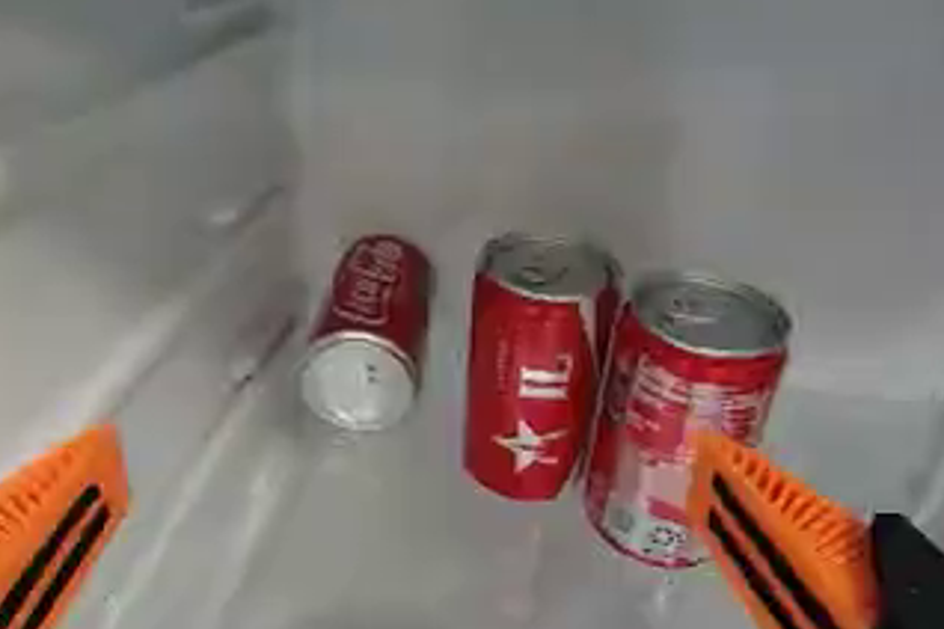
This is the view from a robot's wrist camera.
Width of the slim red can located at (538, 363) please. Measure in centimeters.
Approx. 5.0 cm.
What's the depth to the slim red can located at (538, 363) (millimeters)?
Approx. 262 mm.
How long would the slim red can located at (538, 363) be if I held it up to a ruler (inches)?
Approx. 4.2 in.
